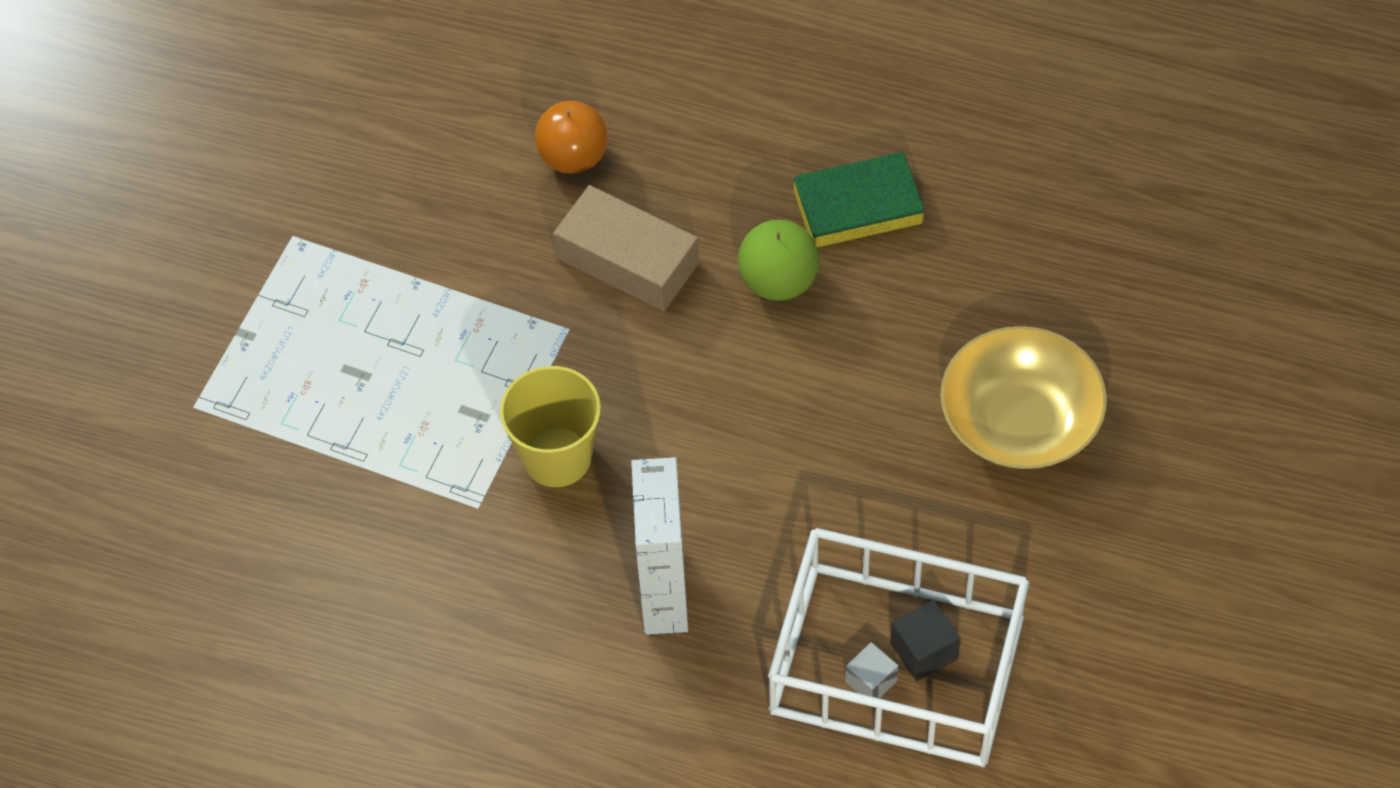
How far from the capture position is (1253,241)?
2.710 meters

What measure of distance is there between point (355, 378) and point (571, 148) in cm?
30.9

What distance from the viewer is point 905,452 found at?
2600mm

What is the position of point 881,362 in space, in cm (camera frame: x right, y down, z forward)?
(17.2, -3.0, 265.1)

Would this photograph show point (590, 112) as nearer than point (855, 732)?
No

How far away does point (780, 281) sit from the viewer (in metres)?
2.640

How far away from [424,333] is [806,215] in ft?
1.266

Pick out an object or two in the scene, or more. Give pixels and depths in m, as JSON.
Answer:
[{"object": "cup", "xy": [552, 423], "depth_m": 2.613}, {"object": "box", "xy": [626, 247], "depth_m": 2.673}]

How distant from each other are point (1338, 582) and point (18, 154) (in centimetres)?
135.4

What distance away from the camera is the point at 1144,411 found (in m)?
2.616

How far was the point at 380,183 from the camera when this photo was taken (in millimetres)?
2775

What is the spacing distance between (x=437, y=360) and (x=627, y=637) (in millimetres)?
348

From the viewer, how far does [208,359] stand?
2.674 metres

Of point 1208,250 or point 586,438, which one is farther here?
point 1208,250

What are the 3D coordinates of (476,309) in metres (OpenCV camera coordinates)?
(-0.215, -0.081, 2.695)

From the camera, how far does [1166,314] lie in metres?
2.670

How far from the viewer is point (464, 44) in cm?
286.2

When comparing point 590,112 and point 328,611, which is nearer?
point 328,611
